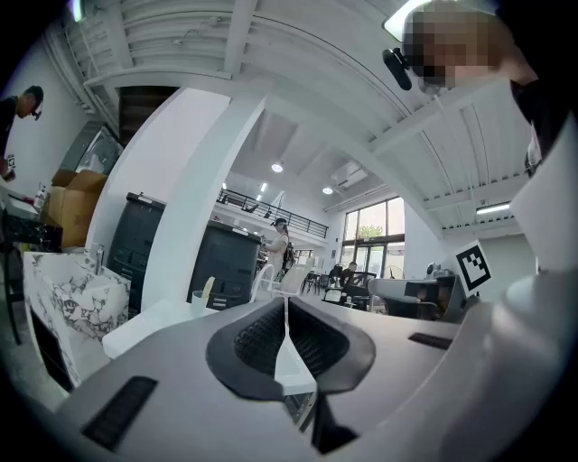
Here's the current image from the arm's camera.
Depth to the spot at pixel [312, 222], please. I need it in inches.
280.9 in
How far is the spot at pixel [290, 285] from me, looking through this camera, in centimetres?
147.7 cm
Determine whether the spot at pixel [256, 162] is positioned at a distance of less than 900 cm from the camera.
yep
